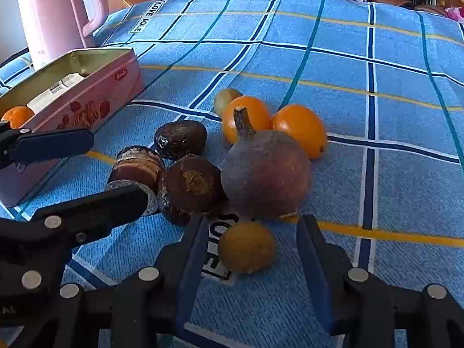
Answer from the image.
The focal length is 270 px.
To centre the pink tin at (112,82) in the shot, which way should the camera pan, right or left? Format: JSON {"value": "left"}
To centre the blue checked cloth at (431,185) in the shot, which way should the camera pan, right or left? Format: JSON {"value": "right"}
